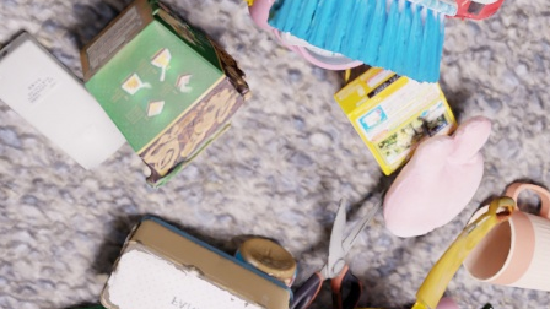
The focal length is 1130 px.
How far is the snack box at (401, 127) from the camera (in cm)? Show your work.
Edge pixels: (348, 80), (402, 165)
Physical span ≈ 9.5 cm
Span in pixels = √((402 - 348)² + (165 - 80)²) = 101 px
Distance from the camera = focal length × physical span / span in pixels = 1130 × 9.5 / 101 = 106.3 cm
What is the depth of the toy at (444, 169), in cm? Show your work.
Edge pixels: (484, 117), (398, 236)
Physical span ≈ 14.6 cm
Span in pixels = √((484 - 398)² + (236 - 117)²) = 147 px
Distance from the camera = focal length × physical span / span in pixels = 1130 × 14.6 / 147 = 112.2 cm
